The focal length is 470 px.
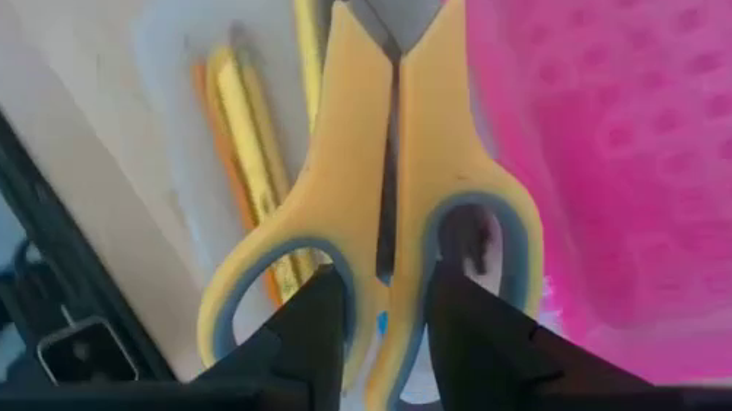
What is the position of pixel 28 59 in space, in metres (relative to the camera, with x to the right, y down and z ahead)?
(-0.197, -0.086, 0.256)

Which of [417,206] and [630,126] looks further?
[630,126]

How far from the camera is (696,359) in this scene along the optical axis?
0.718 feet

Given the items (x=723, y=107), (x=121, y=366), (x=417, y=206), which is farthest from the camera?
(x=121, y=366)

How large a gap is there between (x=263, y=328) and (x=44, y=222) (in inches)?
10.27

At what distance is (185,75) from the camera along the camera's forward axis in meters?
0.239

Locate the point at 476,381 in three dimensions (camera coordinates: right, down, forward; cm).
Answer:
(1.8, 2.9, 7.8)

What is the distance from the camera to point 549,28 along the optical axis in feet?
0.710

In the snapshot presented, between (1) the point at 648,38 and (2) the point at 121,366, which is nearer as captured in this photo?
(1) the point at 648,38

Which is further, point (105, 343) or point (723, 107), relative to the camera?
point (105, 343)

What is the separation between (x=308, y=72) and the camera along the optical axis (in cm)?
22.0

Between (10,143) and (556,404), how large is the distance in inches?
12.63

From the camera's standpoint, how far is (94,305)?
0.844 feet

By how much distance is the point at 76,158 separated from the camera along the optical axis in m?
0.258

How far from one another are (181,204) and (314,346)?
20.0 centimetres

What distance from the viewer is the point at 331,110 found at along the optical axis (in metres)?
0.104

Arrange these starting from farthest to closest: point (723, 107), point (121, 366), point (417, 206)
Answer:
point (121, 366)
point (723, 107)
point (417, 206)

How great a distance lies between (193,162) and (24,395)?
8.92 inches

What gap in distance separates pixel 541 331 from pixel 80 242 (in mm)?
272

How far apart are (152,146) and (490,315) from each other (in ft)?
0.732

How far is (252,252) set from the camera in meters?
0.102

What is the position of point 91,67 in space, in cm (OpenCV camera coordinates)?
(-15.4, -7.8, 25.0)

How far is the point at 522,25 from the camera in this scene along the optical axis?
0.218m
